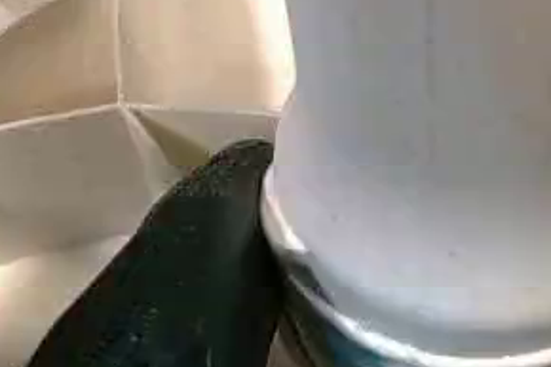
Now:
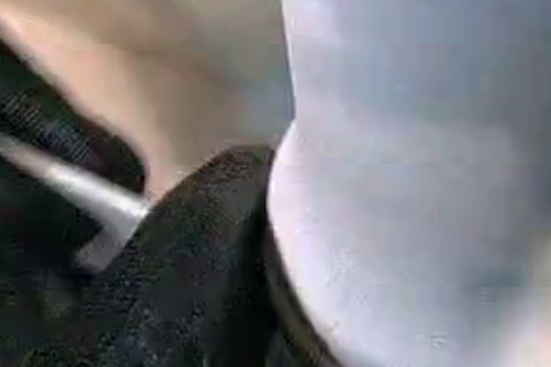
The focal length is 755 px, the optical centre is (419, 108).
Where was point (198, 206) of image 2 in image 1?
on the gripper
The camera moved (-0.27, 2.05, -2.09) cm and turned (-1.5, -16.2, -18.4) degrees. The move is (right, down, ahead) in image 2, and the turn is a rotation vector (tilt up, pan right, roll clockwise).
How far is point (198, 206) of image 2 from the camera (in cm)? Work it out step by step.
In image 1: it moves with the camera, so can't triangulate
Estimated depth: about 8.2 cm
